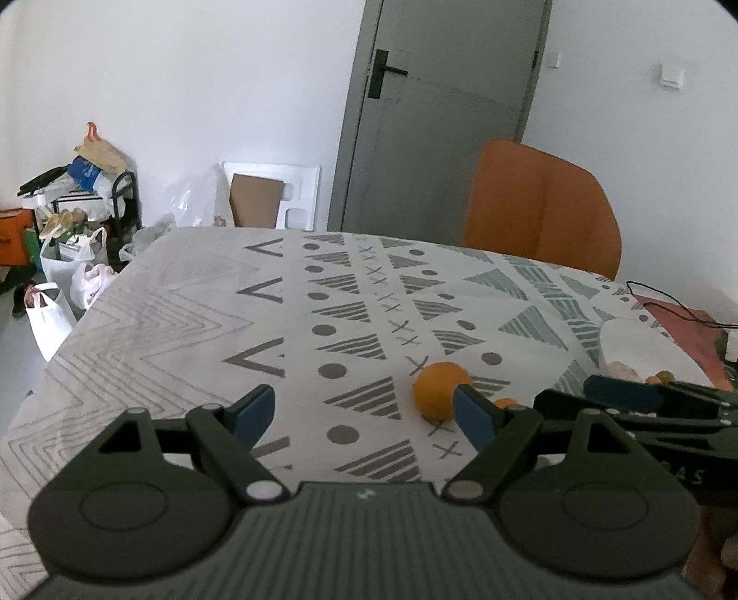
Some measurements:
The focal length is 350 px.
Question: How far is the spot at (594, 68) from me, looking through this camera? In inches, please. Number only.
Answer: 34.3

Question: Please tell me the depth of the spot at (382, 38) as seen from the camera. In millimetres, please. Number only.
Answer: 1114

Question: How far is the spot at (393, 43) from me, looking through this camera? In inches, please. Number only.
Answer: 44.6

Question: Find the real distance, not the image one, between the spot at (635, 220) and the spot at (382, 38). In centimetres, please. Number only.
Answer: 120.5

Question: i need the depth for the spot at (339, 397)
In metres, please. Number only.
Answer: 0.207

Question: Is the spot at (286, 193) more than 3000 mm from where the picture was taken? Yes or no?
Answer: no

